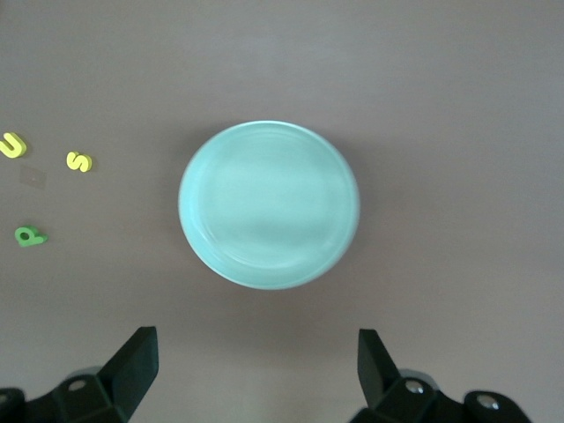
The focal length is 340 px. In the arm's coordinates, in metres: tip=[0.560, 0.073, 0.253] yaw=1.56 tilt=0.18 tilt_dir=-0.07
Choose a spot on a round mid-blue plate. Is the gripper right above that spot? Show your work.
Round mid-blue plate: pixel (269, 193)
Spot straight below the gripper: (274, 201)
Error right in the image ~ -0.006 m
Error up in the image ~ 0.009 m
Image right, in the arm's axes = (cos(yaw), sin(yaw)) = (cos(1.56), sin(1.56)) = (0.011, 1.000)
Image up, in the arm's axes = (-sin(yaw), cos(yaw)) = (-1.000, 0.011)
Move = error right * image right + error up * image up = -0.006 * (0.011, 1.000) + 0.009 * (-1.000, 0.011) = (-0.009, -0.006) m
Target = tip + move = (0.560, 0.073) + (-0.009, -0.006) = (0.551, 0.067) m
Distance to move = sqrt((-0.009)**2 + (-0.006)**2) = 0.011 m
Lined up (within 0.02 m)? 0.011 < 0.02, so yes
